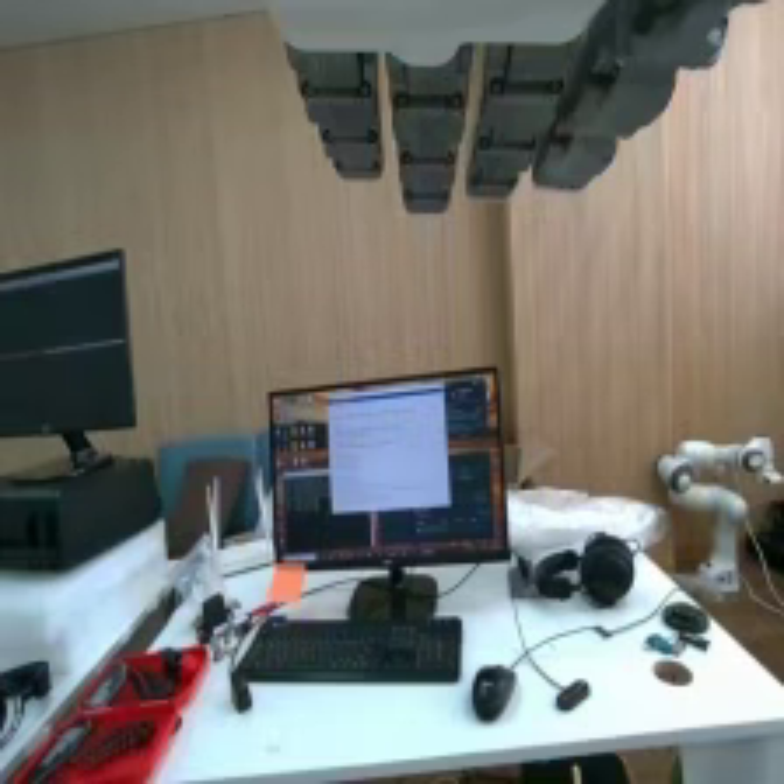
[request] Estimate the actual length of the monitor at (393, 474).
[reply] 53.1cm
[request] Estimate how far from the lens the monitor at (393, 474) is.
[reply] 109.6cm
